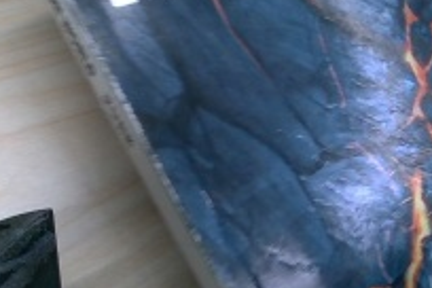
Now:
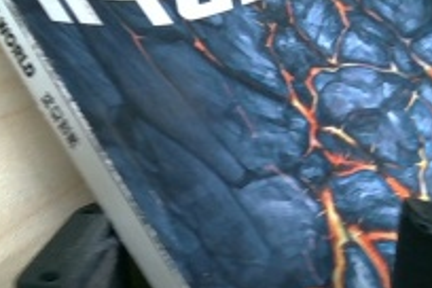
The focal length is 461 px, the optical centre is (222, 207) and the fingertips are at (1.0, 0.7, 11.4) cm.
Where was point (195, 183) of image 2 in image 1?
[256, 174]
